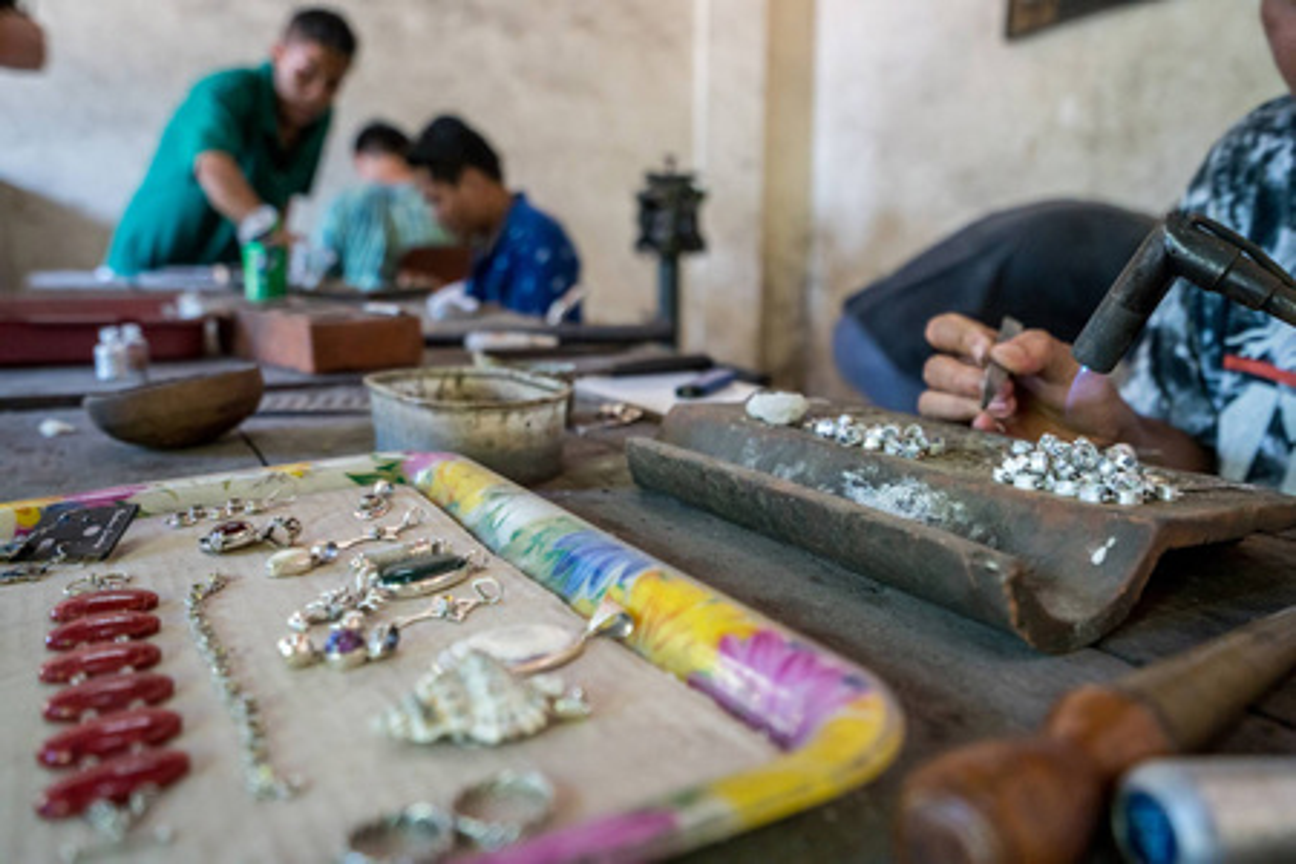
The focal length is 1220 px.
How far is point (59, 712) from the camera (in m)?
0.501
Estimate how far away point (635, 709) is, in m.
0.501
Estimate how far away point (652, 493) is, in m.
0.776
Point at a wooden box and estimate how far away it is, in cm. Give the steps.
Pixel: (329, 338)
Endpoints: (234, 335), (421, 344)
Span in pixels = √((421 - 234)² + (344 - 335)²) = 187 px
Physical span ≈ 18.1 cm
Distance from the camera = focal length × physical span / span in pixels = 1220 × 18.1 / 187 = 118.1 cm
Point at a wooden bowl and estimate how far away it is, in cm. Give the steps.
Pixel: (180, 407)
Endpoints: (90, 419), (260, 396)
Span in pixels = √((260 - 90)² + (419 - 396)²) = 172 px
Physical span ≈ 12.3 cm
Distance from the camera = focal length × physical span / span in pixels = 1220 × 12.3 / 172 = 87.2 cm
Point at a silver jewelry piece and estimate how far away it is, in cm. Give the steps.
Pixel: (237, 698)
Endpoints: (194, 583), (275, 799)
Span in pixels = √((275 - 194)² + (799 - 583)²) = 231 px
Physical span ≈ 9.2 cm
Distance from the camera = focal length × physical span / span in pixels = 1220 × 9.2 / 231 = 48.6 cm
